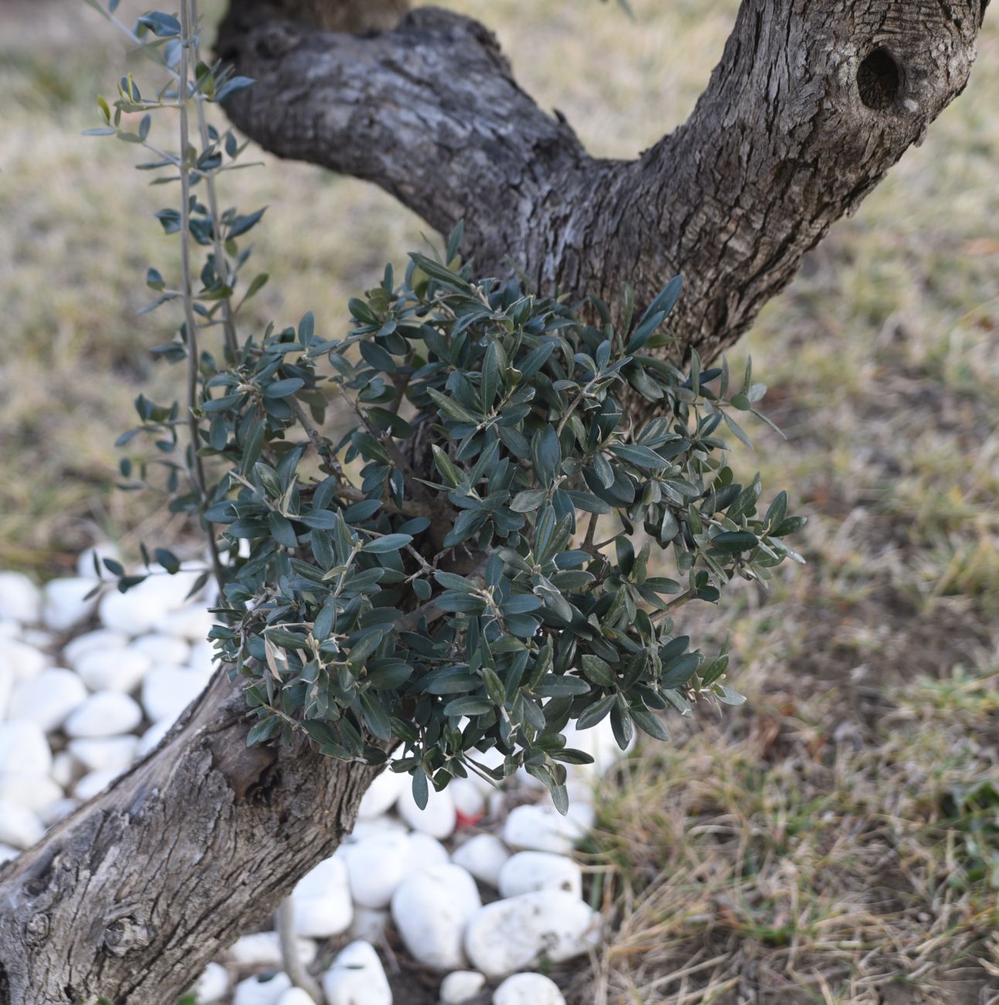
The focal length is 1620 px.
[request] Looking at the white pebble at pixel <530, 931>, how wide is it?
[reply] around 61mm
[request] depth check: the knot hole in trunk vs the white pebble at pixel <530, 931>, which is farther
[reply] the white pebble
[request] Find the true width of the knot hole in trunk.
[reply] around 27mm
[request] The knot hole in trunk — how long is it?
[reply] around 40mm
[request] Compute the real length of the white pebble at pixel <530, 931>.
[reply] around 118mm
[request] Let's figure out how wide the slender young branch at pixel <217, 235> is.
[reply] around 6mm
